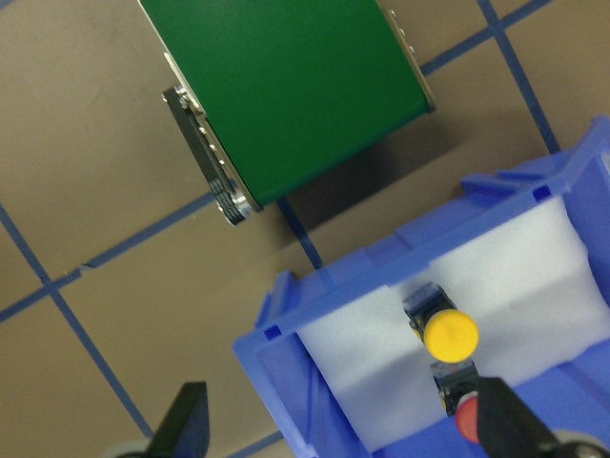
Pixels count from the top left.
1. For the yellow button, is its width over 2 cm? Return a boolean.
true
